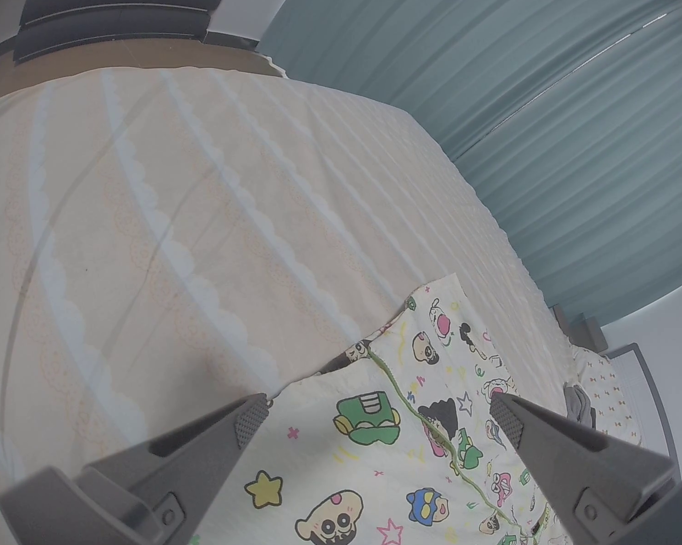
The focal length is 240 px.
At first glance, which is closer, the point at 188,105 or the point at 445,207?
the point at 188,105

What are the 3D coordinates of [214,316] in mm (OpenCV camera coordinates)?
(-79, 27, 138)

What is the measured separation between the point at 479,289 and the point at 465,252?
9.4cm

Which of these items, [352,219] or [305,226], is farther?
[352,219]

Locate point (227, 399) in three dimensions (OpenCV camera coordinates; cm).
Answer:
(-6.6, 7.0, 11.8)

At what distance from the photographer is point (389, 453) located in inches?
5.75

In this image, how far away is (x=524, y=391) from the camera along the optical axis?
0.34 m

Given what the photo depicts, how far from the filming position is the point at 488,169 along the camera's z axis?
1.12 m

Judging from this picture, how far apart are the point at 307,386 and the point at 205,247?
0.12 m

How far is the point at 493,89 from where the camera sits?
89.2 centimetres

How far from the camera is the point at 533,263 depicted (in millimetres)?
1214

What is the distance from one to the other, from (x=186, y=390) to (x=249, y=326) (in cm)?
5.4

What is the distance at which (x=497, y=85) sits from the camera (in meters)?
0.87

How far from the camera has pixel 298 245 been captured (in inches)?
8.22

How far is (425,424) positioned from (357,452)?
78 mm

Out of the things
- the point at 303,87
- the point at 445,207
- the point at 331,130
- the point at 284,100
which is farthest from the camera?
the point at 445,207

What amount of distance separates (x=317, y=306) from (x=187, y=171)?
156 millimetres

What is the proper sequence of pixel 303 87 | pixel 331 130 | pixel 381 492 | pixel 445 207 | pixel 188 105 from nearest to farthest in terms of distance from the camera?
pixel 381 492
pixel 188 105
pixel 331 130
pixel 303 87
pixel 445 207

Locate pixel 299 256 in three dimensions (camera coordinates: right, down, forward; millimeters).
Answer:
(-35, -14, 204)

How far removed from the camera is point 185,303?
13.1cm

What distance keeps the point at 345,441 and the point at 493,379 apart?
0.873 ft

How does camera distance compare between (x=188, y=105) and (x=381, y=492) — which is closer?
(x=381, y=492)

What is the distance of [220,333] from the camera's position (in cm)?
13.6
